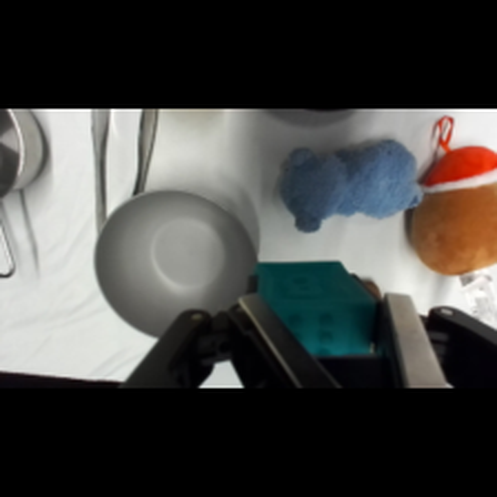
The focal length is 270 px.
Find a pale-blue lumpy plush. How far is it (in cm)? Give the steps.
Position in the image: (378, 183)
Edges: (281, 195), (416, 169)
Span in pixels = sqrt((416 - 281)^2 + (195 - 169)^2) = 137 px
Actual span: about 14.1 cm
Depth = focal length * actual span / span in pixels = 270 * 14.1 / 137 = 27.8 cm
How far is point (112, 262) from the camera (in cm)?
30.0
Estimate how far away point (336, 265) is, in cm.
15.7
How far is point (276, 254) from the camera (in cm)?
34.4
